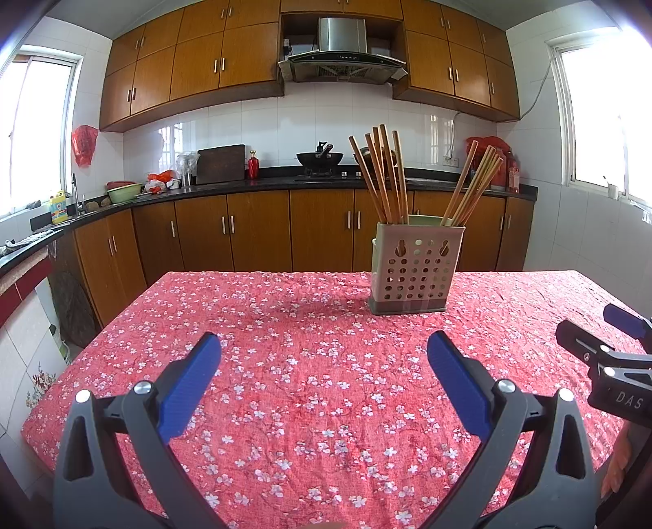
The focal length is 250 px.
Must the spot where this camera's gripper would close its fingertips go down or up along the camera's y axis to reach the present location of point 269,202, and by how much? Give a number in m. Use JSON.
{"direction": "up", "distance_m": 0.397}

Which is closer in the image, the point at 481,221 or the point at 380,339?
the point at 380,339

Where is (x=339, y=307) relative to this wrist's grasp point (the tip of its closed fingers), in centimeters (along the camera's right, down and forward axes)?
(2.3, 3.1, 26.2)

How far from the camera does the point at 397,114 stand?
1715 millimetres

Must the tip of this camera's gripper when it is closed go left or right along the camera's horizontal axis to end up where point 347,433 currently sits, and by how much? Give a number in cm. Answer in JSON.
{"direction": "right", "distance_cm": 2.0}

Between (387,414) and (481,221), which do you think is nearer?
(387,414)

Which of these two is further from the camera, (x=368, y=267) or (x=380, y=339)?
(x=368, y=267)

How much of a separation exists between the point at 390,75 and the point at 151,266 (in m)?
2.232

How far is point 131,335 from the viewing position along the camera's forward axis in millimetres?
286

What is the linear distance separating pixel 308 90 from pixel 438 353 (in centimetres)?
208.5

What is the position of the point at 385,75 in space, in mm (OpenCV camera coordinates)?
(447, -1404, 1418)

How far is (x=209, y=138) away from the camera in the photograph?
170.1 cm

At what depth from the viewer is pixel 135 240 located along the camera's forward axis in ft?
4.564

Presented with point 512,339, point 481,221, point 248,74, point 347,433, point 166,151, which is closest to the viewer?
point 347,433

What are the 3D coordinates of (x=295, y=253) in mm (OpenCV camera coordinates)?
(-181, -73, 1516)

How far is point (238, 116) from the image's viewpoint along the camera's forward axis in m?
1.658

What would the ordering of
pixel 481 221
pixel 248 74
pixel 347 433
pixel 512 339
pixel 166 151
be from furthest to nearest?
pixel 166 151
pixel 481 221
pixel 248 74
pixel 512 339
pixel 347 433

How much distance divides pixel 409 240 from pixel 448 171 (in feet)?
6.616

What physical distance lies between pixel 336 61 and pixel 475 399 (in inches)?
69.06

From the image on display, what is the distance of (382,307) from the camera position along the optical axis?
1.210 feet

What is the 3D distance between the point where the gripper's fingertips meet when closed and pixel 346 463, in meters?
0.130

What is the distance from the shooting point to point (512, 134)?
1.543 m

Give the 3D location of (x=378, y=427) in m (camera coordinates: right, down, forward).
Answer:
(0.049, 0.148, 0.190)

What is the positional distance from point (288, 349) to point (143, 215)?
1.641 metres

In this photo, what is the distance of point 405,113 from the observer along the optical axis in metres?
1.715

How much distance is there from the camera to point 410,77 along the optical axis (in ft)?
4.261

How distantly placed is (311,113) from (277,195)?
0.865 metres
